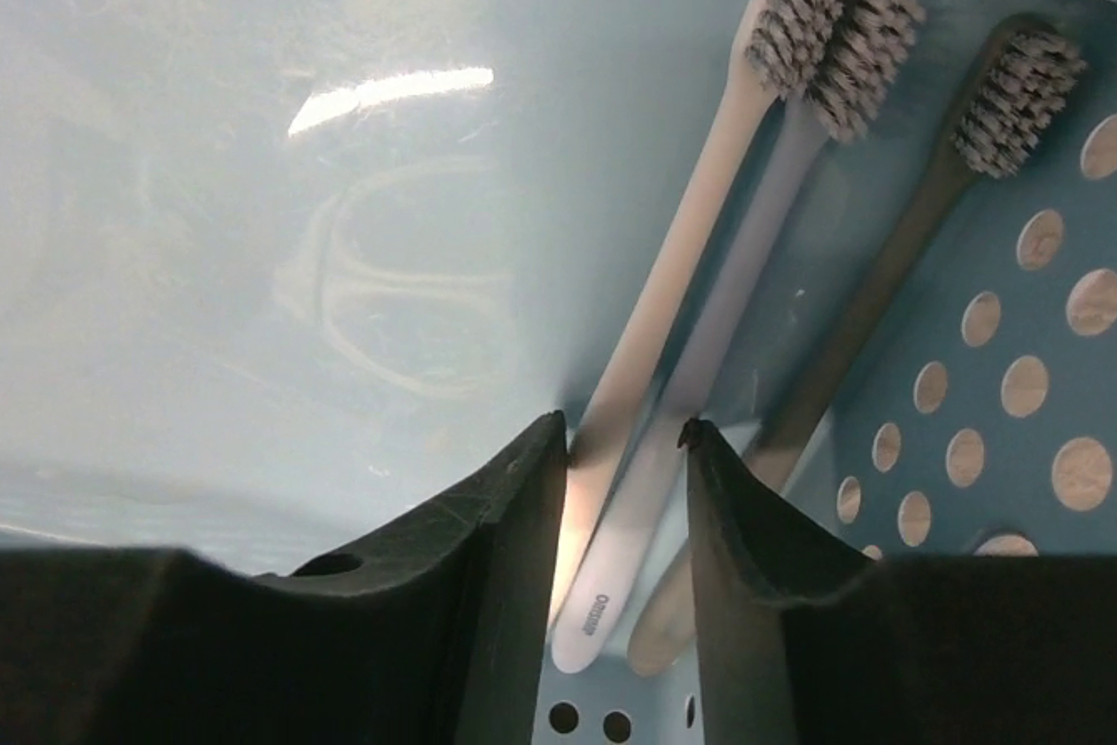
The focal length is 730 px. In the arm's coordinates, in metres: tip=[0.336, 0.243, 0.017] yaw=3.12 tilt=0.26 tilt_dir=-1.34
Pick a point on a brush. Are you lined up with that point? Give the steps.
Brush: pixel (1019, 82)
Going straight down, the gripper lands at: (623, 432)
Offset right in the image ≈ 0.055 m
Offset up in the image ≈ 0.074 m
Image right, in the arm's axes = (cos(yaw), sin(yaw)) = (cos(3.12), sin(3.12)) = (-1.000, 0.022)
Image up, in the arm's axes = (-sin(yaw), cos(yaw)) = (-0.022, -1.000)
Move = offset right × image right + offset up × image up = 0.055 × (-1.000, 0.022) + 0.074 × (-0.022, -1.000) = (-0.057, -0.073) m
New position = tip + move = (0.336, 0.243) + (-0.057, -0.073) = (0.279, 0.170) m
Length of the move = √((-0.057)² + (-0.073)²) = 0.093 m
Lined up (within 0.02 m)? 0.093 ≥ 0.02, so no
